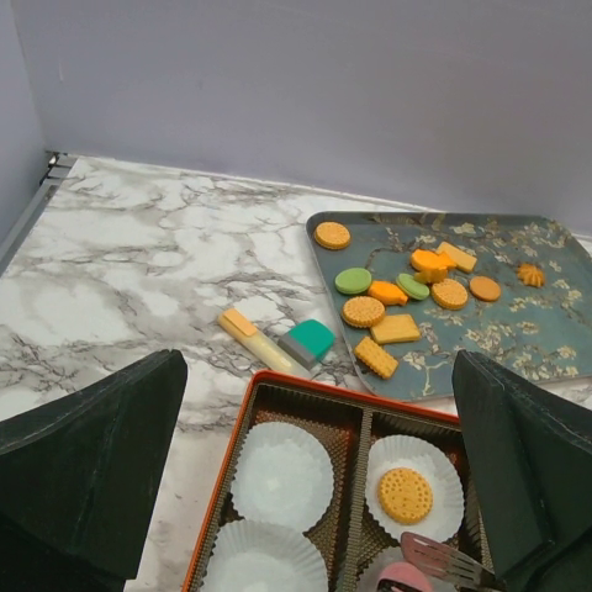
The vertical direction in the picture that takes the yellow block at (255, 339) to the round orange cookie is down.
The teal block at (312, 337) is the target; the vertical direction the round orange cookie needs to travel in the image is up.
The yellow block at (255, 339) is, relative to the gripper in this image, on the left.
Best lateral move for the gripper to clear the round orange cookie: left.
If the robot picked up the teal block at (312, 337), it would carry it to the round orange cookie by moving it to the right in the frame.
